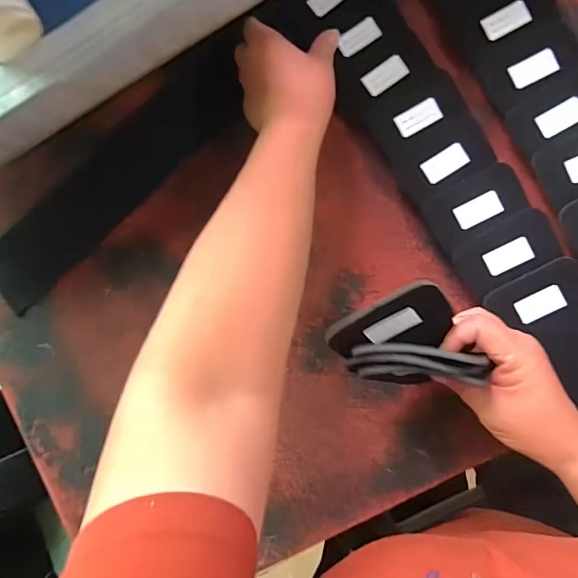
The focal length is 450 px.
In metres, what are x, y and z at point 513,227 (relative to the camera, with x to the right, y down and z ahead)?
(0.204, -0.056, 0.377)

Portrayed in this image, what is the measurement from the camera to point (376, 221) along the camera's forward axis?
0.424m

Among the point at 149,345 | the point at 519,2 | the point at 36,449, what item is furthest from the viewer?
the point at 36,449

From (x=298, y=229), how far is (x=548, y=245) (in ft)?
0.736

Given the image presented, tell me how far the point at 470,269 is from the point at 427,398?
0.421 ft

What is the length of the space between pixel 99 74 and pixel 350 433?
378 mm

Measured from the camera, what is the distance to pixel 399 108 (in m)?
0.401

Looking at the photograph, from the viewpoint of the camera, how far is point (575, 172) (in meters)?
0.360

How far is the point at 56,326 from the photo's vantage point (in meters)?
0.519

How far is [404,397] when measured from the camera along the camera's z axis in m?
0.424

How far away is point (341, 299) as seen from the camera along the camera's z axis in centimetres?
43.7

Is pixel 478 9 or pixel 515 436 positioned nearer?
pixel 515 436

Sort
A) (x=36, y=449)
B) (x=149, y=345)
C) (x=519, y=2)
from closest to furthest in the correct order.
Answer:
1. (x=149, y=345)
2. (x=519, y=2)
3. (x=36, y=449)

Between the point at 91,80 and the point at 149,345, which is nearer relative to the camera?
the point at 149,345

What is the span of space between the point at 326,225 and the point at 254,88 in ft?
0.457

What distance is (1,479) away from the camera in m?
0.556

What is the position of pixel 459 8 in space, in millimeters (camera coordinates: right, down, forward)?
(158, -260, 383)

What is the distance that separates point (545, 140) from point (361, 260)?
20.1 centimetres

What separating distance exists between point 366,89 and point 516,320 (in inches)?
10.00

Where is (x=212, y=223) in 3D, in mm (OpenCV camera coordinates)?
(-51, -47, 329)

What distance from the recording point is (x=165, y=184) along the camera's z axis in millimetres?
483

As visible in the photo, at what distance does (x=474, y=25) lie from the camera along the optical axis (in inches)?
14.94
